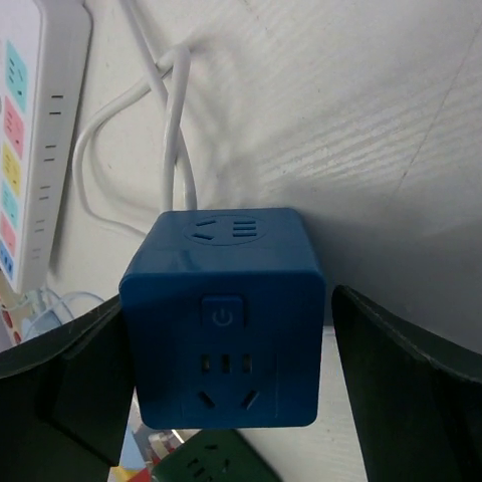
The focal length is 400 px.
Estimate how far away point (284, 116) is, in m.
0.153
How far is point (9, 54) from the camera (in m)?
0.252
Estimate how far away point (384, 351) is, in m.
0.097
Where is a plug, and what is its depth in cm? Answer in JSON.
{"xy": [223, 286], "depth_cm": 10.7}
